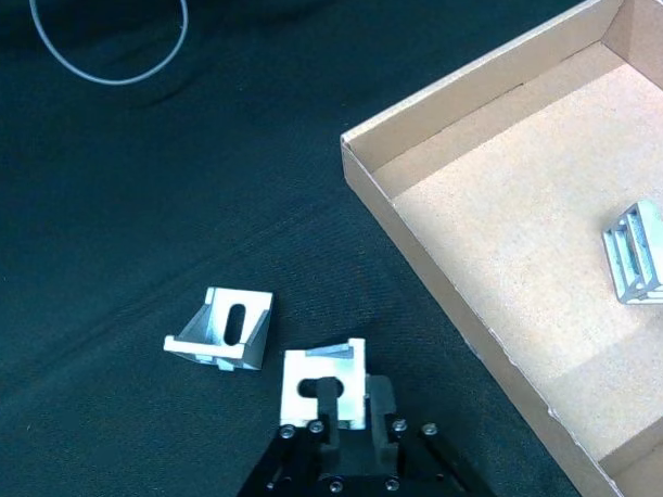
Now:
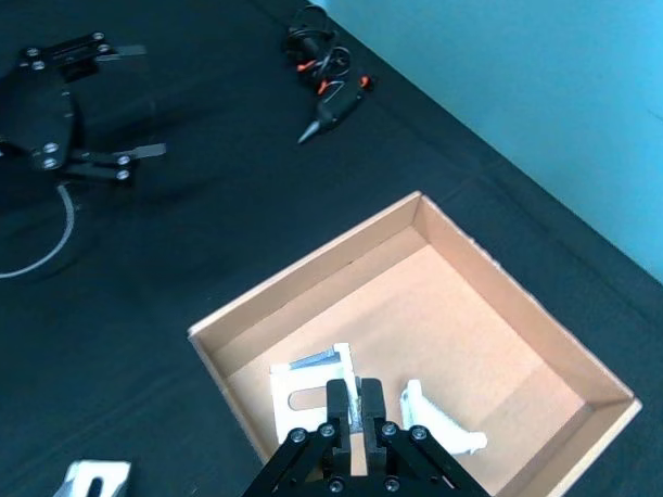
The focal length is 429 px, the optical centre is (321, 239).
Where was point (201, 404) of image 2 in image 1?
[350, 235]
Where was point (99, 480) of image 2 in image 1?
[240, 307]
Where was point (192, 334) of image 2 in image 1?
[345, 142]
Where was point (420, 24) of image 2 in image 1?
out of view
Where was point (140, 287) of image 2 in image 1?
[265, 110]
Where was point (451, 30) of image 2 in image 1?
out of view
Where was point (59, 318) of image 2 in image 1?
[176, 143]
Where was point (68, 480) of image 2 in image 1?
[208, 303]
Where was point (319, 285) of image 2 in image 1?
[485, 109]
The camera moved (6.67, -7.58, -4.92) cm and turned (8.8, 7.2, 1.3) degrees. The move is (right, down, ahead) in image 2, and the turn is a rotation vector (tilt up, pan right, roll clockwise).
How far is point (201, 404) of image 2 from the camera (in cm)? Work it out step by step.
Same point in image 1: (350, 235)
Lens distortion: small
Without the rotation = (350, 235) rotated by (-8.8, -7.2, -1.3) degrees = (297, 301)
Disparity in y = 301 - 404 = -103 px
Pixels from centre = 301 - 239 = 62 px
Depth = (focal length * move down - pixels from centre * move ahead) / disparity = (429 * (-7.58) - 62 * (-4.92)) / (-103) = (-3251.82 - (-305.04)) / (-103) = -2946.78 / (-103) = 28.6 cm
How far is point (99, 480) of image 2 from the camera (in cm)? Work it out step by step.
Same point in image 1: (240, 307)
Lens distortion: small
Without the rotation = (240, 307) rotated by (-8.8, -7.2, -1.3) degrees = (181, 383)
Disparity in y = 383 - 480 = -97 px
Pixels from centre = 383 - 239 = 144 px
Depth = (focal length * move down - pixels from centre * move ahead) / disparity = (429 * (-7.58) - 144 * (-4.92)) / (-97) = (-3251.82 - (-708.48)) / (-97) = -2543.34 / (-97) = 26.2 cm
